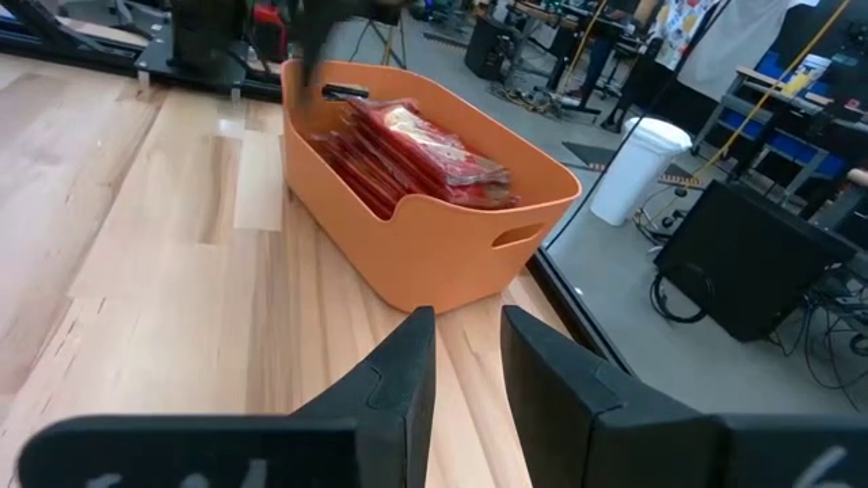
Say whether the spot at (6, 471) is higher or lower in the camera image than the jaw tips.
lower

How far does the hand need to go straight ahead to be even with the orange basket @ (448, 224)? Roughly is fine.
approx. 19 cm

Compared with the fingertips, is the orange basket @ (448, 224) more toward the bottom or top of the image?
top

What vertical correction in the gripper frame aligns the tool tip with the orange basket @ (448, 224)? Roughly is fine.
down 4 cm

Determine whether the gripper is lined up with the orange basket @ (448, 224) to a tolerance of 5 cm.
yes

